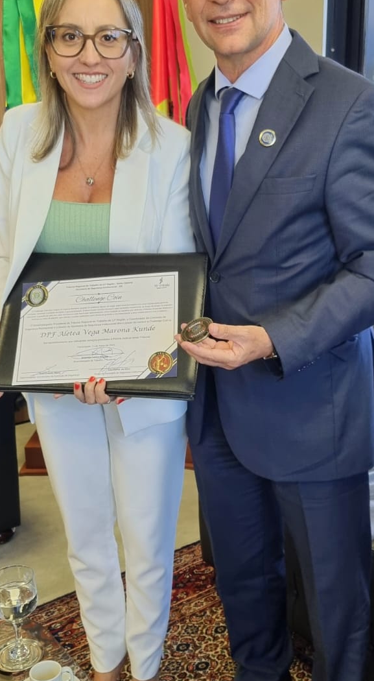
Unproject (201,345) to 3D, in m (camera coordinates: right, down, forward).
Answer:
(0.03, 0.01, 1.29)

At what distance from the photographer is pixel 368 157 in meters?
1.25

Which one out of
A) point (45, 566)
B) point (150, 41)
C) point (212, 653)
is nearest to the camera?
point (212, 653)

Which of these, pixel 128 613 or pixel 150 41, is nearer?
pixel 128 613

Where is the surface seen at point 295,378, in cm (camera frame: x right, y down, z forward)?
(19, 7, 136)

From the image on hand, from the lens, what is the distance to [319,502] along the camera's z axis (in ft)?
4.61

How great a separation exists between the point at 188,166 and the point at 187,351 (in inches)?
15.7

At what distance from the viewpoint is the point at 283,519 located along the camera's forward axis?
5.22ft

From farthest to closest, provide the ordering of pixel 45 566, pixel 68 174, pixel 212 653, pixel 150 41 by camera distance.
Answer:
pixel 150 41 → pixel 45 566 → pixel 212 653 → pixel 68 174

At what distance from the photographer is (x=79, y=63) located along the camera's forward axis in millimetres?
1449

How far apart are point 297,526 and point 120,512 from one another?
1.31ft

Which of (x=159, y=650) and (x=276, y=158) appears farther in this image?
(x=159, y=650)

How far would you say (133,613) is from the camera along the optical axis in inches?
66.9

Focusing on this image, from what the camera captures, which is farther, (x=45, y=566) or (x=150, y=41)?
(x=150, y=41)

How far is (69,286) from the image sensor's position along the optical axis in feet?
4.87

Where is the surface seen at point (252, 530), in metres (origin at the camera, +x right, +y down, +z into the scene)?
(0.14, 0.40, 1.62)

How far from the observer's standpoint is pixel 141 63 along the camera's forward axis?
153 centimetres

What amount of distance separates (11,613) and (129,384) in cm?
45

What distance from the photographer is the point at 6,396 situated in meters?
2.48

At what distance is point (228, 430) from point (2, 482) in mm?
1302

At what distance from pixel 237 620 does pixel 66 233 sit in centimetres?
91

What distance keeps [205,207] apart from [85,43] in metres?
0.37

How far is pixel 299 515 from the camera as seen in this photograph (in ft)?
4.69
